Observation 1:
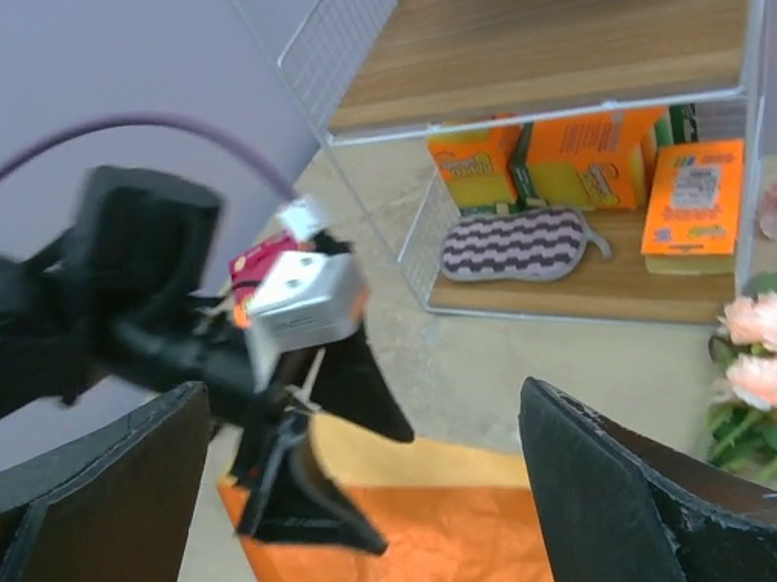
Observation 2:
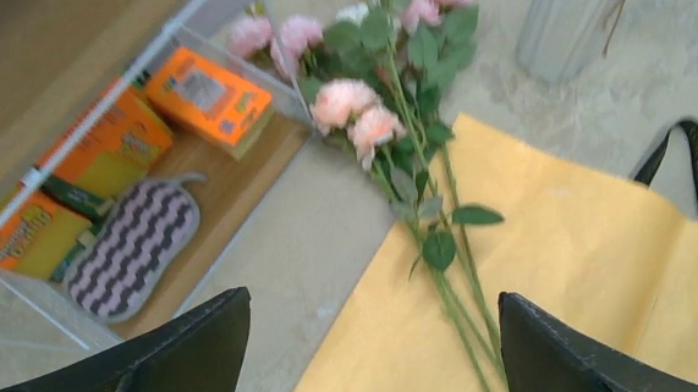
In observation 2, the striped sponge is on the left.
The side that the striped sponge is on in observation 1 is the right.
